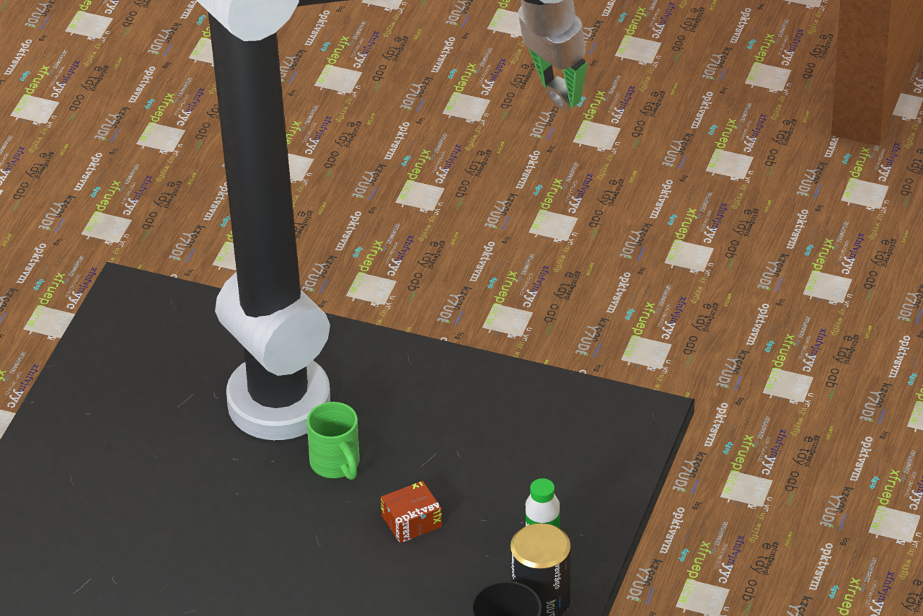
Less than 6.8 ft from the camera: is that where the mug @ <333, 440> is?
No.
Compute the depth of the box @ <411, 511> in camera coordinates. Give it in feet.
15.7 ft.
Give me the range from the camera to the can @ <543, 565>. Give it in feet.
15.1 ft.
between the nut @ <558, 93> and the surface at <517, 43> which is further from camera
The surface at <517, 43>.
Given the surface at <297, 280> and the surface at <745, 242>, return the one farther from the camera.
The surface at <745, 242>.
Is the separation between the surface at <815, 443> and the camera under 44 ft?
Yes.
